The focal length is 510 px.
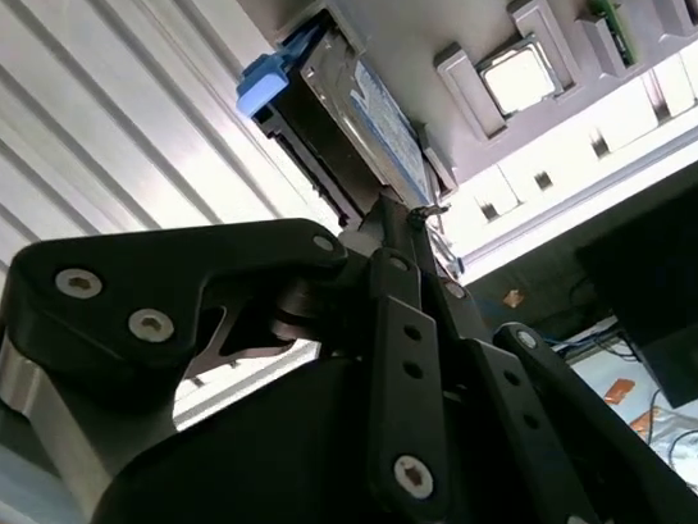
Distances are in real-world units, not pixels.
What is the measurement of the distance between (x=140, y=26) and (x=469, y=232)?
242mm

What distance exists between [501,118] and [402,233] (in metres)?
0.19

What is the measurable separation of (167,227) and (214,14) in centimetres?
14.7

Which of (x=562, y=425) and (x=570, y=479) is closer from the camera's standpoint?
(x=570, y=479)

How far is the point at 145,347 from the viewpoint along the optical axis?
7.0 cm

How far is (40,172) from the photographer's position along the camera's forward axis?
1.115 ft

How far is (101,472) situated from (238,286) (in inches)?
1.56

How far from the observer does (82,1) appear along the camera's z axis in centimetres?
28.6

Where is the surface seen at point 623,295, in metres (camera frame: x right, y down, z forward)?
(0.598, 0.073, 1.089)

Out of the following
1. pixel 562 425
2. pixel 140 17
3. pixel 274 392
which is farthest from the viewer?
pixel 140 17

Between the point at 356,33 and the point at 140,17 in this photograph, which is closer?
the point at 356,33

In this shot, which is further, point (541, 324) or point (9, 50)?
point (541, 324)

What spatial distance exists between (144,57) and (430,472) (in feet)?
1.01

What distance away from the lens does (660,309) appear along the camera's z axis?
3.272 ft

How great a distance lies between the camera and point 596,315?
4.315 ft

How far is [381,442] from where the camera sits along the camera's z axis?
0.07m

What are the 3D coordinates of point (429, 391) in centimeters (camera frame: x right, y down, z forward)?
(1.3, 2.0, 7.9)

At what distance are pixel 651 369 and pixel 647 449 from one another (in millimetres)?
1059

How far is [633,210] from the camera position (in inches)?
46.93

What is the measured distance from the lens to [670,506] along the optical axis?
82 millimetres

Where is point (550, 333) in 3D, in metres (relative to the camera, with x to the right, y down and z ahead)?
(0.549, 0.196, 1.370)

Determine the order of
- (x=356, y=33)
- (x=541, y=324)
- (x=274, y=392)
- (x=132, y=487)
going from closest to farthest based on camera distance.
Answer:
(x=132, y=487) < (x=274, y=392) < (x=356, y=33) < (x=541, y=324)

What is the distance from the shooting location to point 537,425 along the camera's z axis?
3.26 inches
